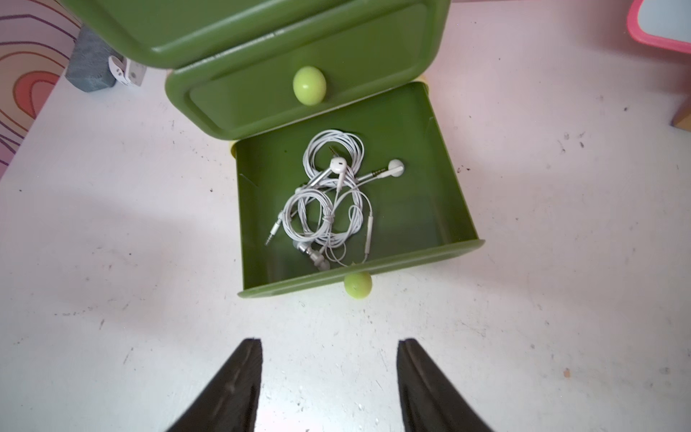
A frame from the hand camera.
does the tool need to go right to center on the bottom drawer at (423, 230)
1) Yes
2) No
1
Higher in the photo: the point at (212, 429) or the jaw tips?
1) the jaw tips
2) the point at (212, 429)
1
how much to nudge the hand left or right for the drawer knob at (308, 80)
left: 20 millimeters
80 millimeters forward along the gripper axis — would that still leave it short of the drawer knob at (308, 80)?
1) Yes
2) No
1
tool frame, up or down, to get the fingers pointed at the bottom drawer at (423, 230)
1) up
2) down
2
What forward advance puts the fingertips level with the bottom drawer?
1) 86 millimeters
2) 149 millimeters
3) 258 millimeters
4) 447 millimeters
2
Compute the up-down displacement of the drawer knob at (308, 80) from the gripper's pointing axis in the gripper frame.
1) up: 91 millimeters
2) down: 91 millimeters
1
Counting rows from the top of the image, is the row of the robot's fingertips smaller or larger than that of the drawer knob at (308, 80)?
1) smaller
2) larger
2
